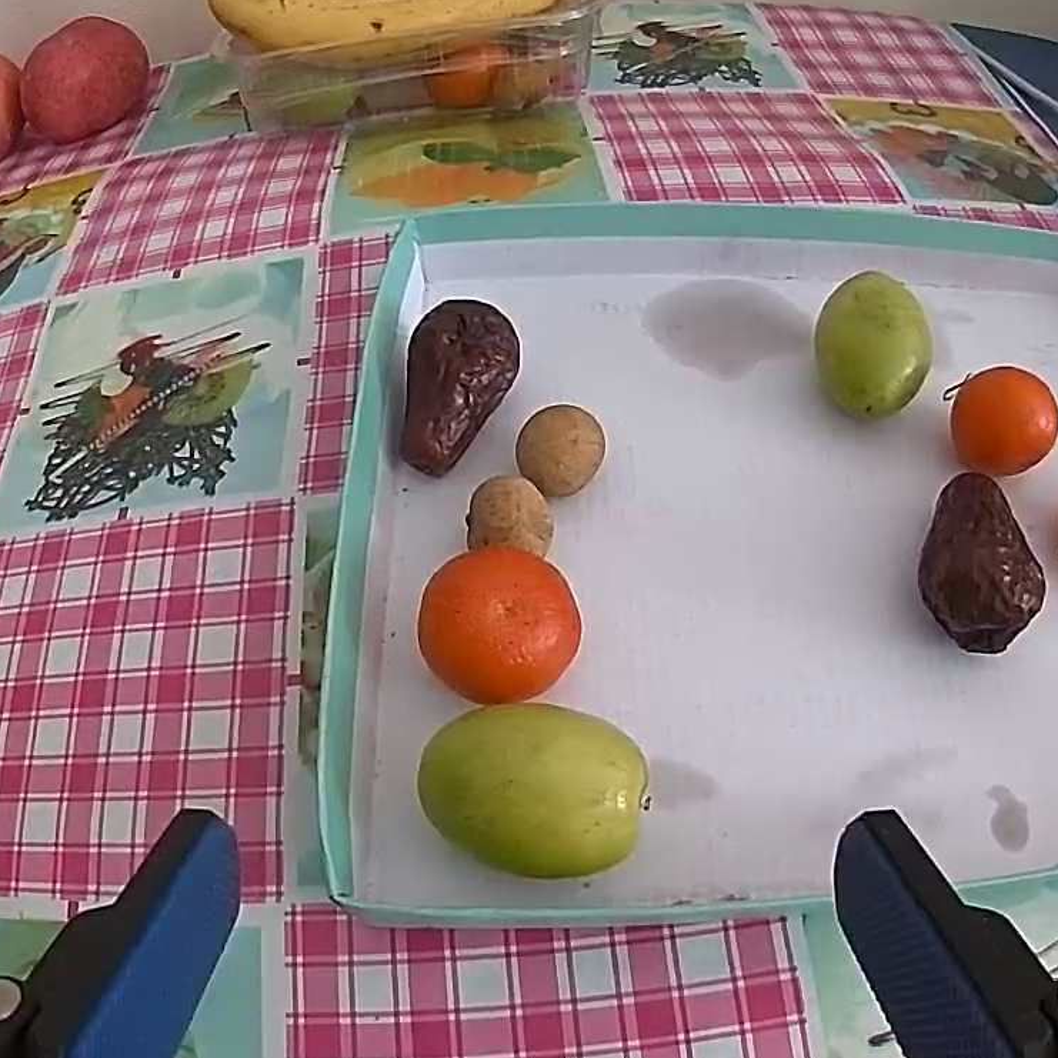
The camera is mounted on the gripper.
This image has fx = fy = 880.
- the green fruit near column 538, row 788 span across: 50 mm
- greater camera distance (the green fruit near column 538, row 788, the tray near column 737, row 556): the tray
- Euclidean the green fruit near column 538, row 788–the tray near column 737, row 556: 98 mm
